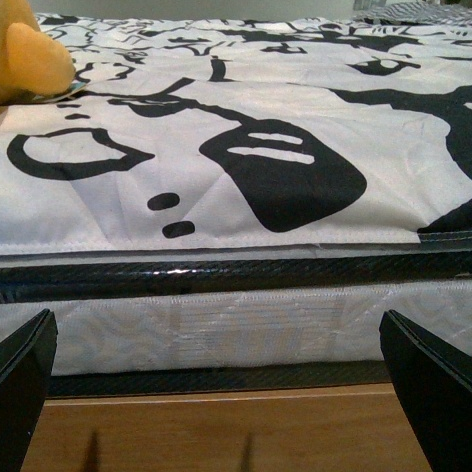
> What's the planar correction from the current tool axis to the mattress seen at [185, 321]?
left 0.7 cm / down 6.9 cm
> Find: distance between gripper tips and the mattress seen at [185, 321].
10.4 cm
